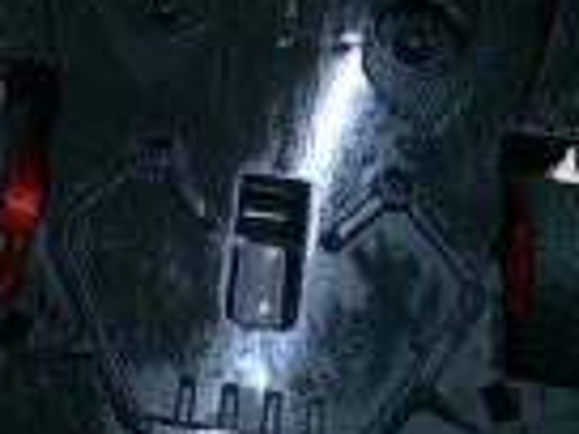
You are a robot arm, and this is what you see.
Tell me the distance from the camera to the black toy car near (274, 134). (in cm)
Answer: approximately 8.1 cm
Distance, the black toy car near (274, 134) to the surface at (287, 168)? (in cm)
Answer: approximately 0.3 cm
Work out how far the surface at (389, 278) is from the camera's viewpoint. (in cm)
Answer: approximately 7.9 cm
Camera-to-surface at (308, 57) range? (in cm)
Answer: approximately 8.4 cm
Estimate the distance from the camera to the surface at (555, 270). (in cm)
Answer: approximately 8.2 cm
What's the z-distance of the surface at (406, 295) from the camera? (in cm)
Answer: approximately 7.9 cm
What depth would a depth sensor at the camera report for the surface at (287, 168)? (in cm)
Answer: approximately 8.0 cm
